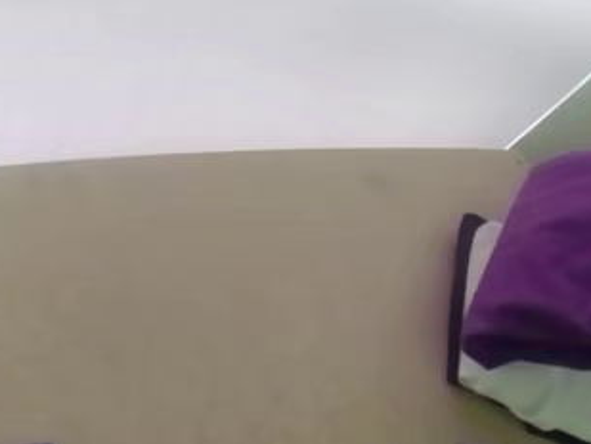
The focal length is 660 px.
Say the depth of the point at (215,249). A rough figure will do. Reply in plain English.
Roughly 48 cm.

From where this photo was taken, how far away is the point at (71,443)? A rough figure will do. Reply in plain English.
The camera is 34 cm from the point at (71,443).

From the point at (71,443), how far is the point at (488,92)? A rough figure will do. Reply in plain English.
Straight line: 78 cm.

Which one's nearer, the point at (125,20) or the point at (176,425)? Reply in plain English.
The point at (176,425) is the nearer one.

